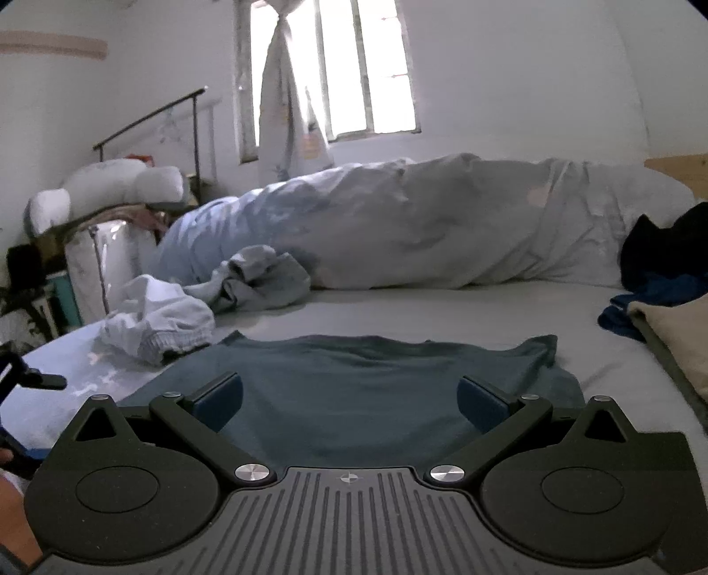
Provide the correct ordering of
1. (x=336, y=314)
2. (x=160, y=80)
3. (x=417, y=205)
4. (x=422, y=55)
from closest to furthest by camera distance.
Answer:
(x=336, y=314) < (x=417, y=205) < (x=422, y=55) < (x=160, y=80)

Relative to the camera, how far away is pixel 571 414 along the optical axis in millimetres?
74

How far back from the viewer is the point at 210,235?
2.782 ft

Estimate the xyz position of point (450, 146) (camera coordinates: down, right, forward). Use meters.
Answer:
(-0.616, 0.401, 1.207)

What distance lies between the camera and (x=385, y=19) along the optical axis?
116.9cm

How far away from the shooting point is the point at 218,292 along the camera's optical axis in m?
0.661

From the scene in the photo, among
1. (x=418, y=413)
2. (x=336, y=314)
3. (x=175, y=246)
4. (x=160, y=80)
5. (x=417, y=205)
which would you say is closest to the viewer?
(x=418, y=413)

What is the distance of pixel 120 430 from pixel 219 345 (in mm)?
440

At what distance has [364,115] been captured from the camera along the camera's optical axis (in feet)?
4.414

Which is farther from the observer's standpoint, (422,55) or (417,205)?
(422,55)

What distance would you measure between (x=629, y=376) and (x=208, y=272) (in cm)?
92.0

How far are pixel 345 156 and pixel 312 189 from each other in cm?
66.6

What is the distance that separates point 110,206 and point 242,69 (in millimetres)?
986

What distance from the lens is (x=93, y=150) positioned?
1.477 m

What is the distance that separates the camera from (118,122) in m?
1.520

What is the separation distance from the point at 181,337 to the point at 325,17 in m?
1.658

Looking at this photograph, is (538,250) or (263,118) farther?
(263,118)

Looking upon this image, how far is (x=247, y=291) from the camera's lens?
2.181 feet

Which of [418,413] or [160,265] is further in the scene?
[160,265]

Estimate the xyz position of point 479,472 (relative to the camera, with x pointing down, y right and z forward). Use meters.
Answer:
(0.035, 0.026, 0.057)

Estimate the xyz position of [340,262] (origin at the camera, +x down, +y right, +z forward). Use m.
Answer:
(-0.080, -0.024, 0.724)

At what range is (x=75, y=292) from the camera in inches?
40.89

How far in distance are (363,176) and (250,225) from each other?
31.1 centimetres
